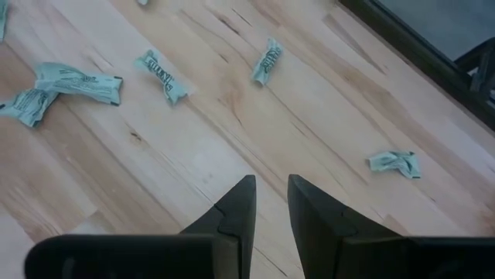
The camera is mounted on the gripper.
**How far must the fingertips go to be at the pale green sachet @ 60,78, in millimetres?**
208

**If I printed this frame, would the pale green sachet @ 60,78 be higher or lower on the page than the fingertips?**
higher

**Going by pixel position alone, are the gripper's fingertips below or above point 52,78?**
below

